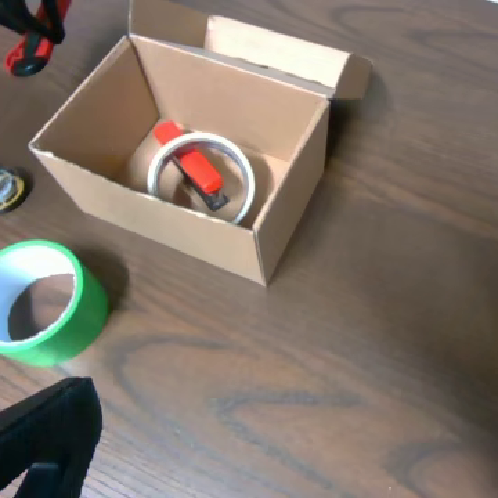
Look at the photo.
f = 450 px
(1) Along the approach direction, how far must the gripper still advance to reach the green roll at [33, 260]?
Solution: Approximately 256 mm.
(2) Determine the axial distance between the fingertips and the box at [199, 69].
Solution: 348 mm or so.
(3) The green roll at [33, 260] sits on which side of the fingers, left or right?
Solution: Left, no doubt.
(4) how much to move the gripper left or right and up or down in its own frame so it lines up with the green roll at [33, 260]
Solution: Move 228 mm to the left and 92 mm down.
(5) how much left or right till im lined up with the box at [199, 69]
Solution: I'd say 98 mm to the left.
